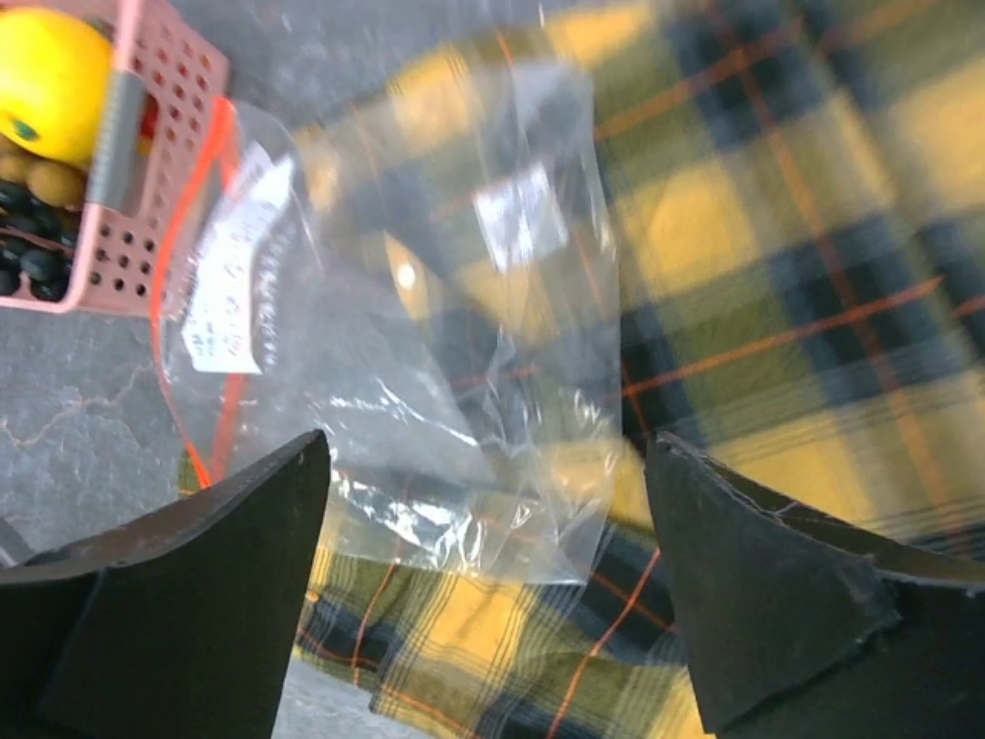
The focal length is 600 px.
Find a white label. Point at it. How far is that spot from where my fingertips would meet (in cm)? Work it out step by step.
Where the fingertips would meet: pixel (485, 439), depth ≈ 14.9 cm
White label: pixel (520, 222), depth ≈ 32.0 cm
Forward = object depth − fingertip depth = 32.0 − 14.9 = 17.1 cm
Right of the fingertips ≈ 1.7 cm
Down from the fingertips ≈ -9.6 cm
Straight-line distance = √(forward² + right² + down²) = √(17.1² + 1.7² + (-9.6)²) = 19.7 cm
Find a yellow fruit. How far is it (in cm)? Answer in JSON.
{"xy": [56, 57], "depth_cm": 32.7}
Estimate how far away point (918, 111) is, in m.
0.251
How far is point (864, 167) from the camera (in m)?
0.255
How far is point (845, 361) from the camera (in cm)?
25.1
